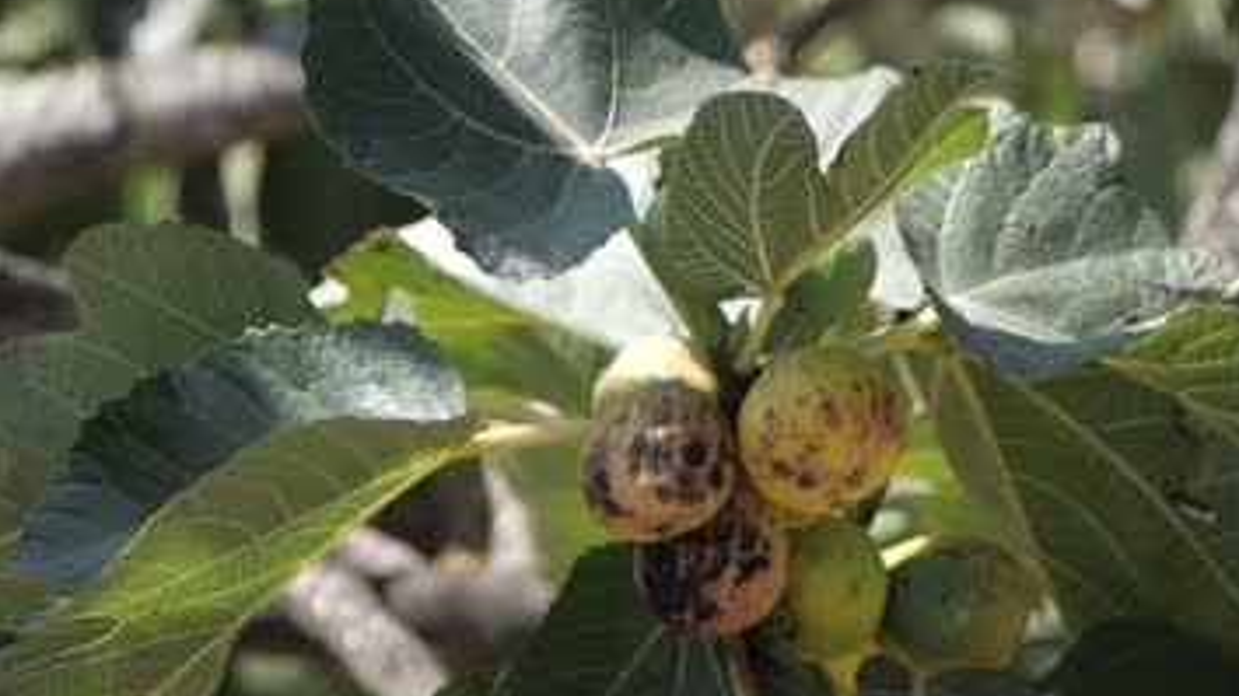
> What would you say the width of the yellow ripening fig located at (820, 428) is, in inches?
About 1.6 inches, judging by the image.
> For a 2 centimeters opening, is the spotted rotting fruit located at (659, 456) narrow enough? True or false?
False
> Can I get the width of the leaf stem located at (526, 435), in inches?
roughly 0.2 inches
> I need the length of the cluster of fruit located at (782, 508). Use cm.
It's about 11.8 centimeters long.
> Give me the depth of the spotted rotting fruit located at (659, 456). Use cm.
94.9 centimeters or so.
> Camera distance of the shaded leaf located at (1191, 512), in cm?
It's 109.4 centimeters away.
